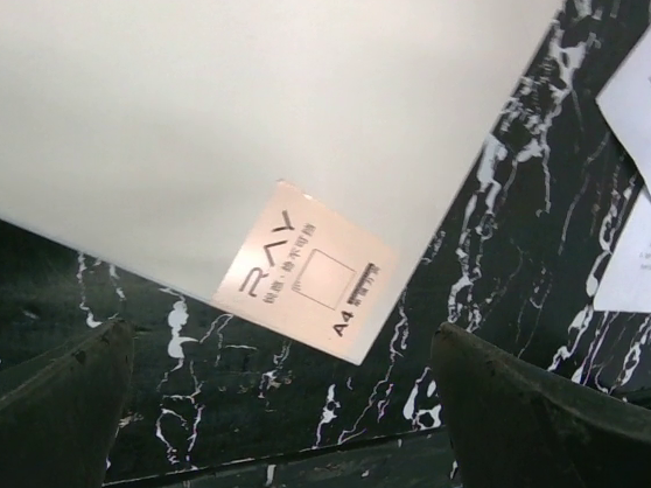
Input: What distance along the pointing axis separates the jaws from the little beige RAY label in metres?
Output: 0.06
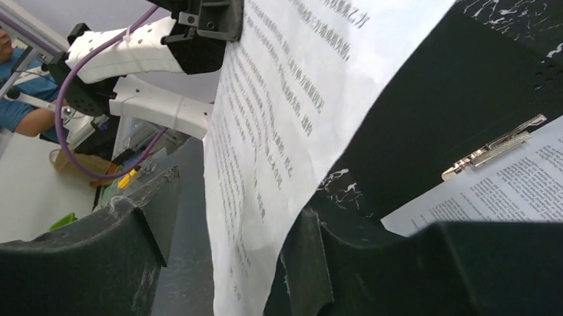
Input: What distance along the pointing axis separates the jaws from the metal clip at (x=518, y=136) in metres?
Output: 0.18
